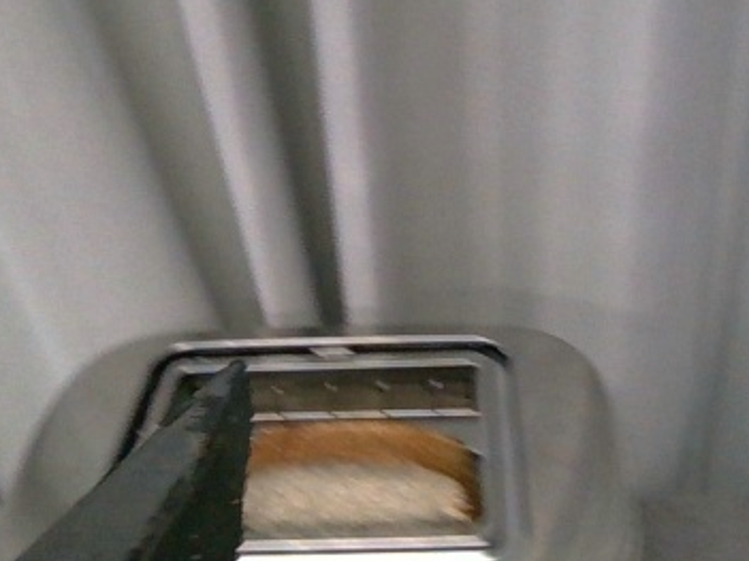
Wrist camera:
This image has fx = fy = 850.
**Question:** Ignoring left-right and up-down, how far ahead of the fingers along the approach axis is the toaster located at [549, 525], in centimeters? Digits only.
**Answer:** 13.3

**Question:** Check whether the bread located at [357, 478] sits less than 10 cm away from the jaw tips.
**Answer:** No.

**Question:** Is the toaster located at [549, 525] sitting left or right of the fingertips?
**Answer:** right

